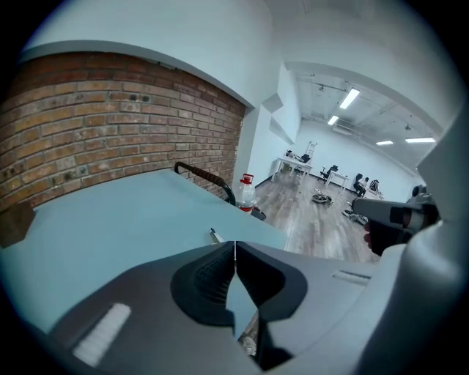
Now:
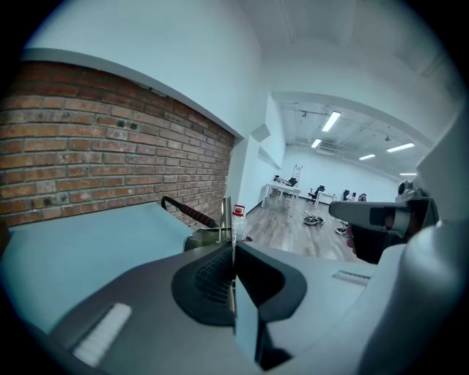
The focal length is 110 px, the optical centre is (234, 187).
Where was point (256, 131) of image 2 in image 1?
[267, 101]
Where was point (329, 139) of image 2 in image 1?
[347, 118]
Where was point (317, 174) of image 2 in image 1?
[331, 153]
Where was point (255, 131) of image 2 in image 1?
[266, 101]
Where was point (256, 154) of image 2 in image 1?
[267, 126]
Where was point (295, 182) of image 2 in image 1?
[308, 158]
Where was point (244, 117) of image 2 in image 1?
[255, 86]
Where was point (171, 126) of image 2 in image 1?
[181, 96]
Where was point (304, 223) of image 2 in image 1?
[312, 200]
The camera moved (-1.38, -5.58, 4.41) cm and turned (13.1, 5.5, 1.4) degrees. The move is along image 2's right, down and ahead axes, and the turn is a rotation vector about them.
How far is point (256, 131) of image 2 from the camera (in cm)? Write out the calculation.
In image 1: (267, 101)
Lens distortion: too large to triangulate
Depth by eye ≈ 123.0 cm
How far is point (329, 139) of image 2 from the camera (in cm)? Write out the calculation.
In image 1: (347, 118)
Lens distortion: too large to triangulate
Depth by eye ≈ 376.6 cm
